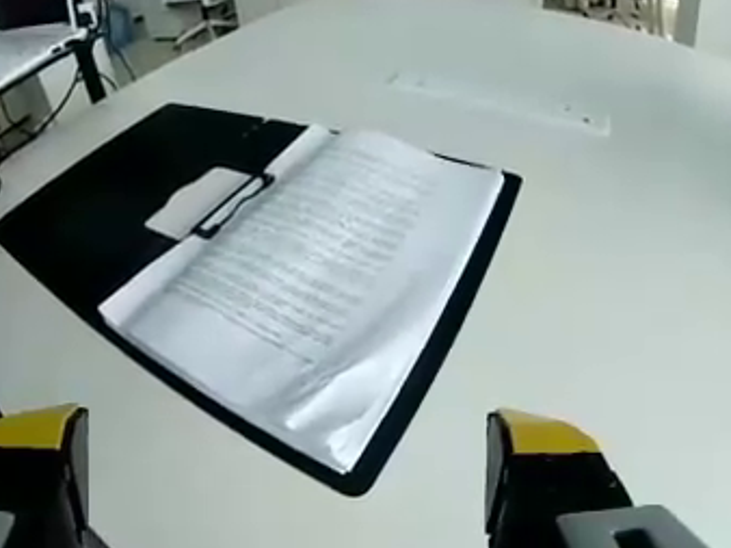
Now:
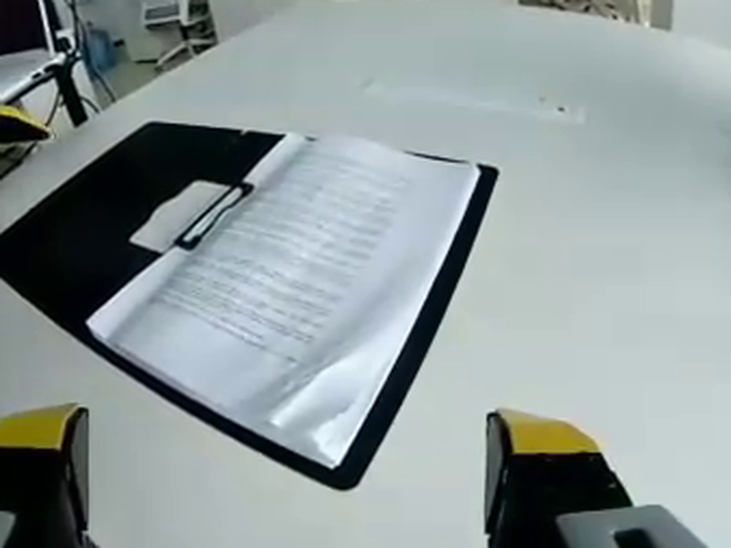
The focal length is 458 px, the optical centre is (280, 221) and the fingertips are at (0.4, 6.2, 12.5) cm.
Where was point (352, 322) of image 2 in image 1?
[372, 325]
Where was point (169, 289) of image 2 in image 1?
[185, 279]
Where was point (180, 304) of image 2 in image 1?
[196, 295]
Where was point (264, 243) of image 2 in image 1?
[285, 238]
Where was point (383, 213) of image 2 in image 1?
[406, 214]
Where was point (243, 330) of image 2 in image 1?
[259, 326]
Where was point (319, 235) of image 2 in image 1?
[340, 233]
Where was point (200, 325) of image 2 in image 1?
[215, 319]
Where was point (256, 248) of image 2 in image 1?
[276, 242]
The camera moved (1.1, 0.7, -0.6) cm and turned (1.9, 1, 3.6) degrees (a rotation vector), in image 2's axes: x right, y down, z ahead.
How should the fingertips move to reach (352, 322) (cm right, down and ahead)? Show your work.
Match in image 1: (372, 325)
Lens distortion: too large to triangulate
Depth by eye ≈ 28.1 cm
Right of the camera ≈ 4.6 cm
Down from the camera ≈ 6.4 cm
From the fingertips = (right, down, depth) − fingertips = (4.6, 6.4, 28.1) − (0.4, 6.2, 12.5) = (4.2, 0.2, 15.6) cm
Between the fingers? no
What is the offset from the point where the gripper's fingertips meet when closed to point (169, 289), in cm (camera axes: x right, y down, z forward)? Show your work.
Match in image 1: (185, 279)
Lens distortion: too large to triangulate
Depth by eye ≈ 33.8 cm
Right of the camera ≈ -8.4 cm
Down from the camera ≈ 5.2 cm
From the fingertips = (right, down, depth) − fingertips = (-8.4, 5.2, 33.8) − (0.4, 6.2, 12.5) = (-8.8, -1.0, 21.3) cm
Between the fingers? no
